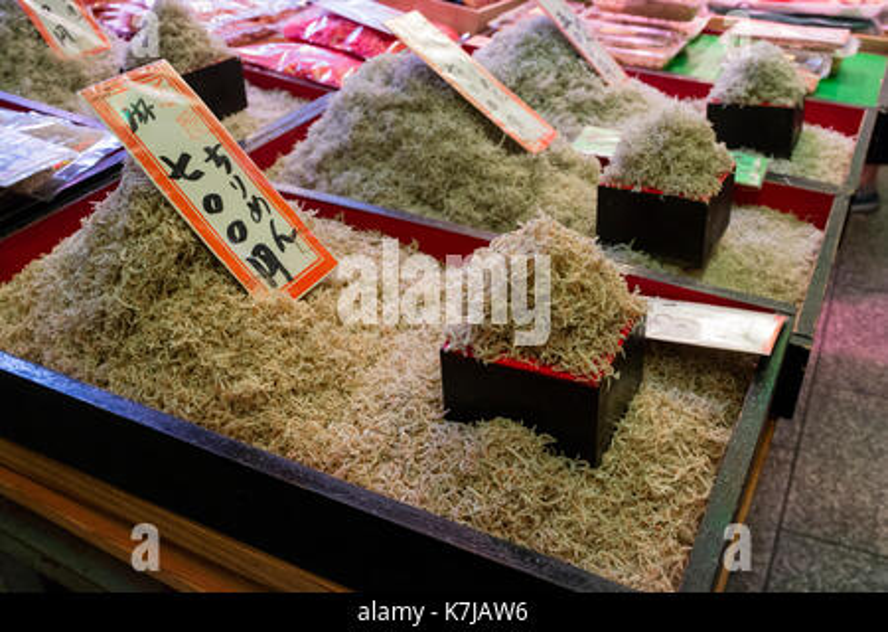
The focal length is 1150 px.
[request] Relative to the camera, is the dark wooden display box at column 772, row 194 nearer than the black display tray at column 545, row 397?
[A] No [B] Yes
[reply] A
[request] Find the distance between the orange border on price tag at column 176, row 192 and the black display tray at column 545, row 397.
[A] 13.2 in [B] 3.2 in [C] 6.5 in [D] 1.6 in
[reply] A
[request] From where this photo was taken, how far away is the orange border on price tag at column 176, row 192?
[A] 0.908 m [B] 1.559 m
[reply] A
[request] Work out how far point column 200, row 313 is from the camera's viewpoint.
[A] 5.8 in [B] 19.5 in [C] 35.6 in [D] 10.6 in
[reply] C
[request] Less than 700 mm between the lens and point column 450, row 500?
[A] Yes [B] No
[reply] B
